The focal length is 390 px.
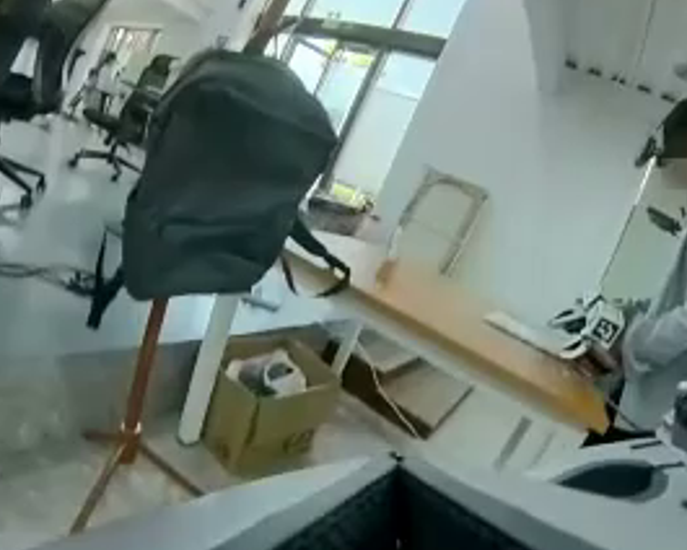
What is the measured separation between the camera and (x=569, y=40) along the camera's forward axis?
268.4 centimetres

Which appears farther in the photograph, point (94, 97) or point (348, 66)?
point (348, 66)

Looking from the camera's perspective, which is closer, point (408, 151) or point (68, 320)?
point (68, 320)

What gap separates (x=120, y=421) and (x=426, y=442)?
1.32m

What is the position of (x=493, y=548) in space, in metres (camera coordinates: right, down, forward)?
(0.029, 0.056, 0.067)

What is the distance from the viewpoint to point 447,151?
3724mm

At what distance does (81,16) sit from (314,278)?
1723 mm

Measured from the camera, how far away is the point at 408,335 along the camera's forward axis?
0.81 metres

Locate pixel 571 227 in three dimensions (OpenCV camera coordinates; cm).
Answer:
(200.9, -41.9, 308.0)

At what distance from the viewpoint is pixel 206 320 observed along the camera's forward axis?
143.4 centimetres

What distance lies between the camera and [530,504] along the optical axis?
0.241 feet

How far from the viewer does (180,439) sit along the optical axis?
123.3cm

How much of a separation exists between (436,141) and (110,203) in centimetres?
298.9

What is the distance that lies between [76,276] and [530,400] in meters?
1.46

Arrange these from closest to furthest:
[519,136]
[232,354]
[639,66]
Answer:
1. [232,354]
2. [639,66]
3. [519,136]

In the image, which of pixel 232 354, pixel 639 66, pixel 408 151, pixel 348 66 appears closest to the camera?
pixel 232 354

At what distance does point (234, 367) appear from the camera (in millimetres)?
1363

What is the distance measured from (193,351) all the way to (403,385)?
1.20 m

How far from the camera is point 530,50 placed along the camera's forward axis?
324.6cm

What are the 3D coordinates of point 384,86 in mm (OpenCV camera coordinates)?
(473, -2303, 4454)

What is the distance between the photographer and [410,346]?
0.81 metres

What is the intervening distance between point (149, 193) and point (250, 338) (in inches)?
38.50

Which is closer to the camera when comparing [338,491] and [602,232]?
[338,491]
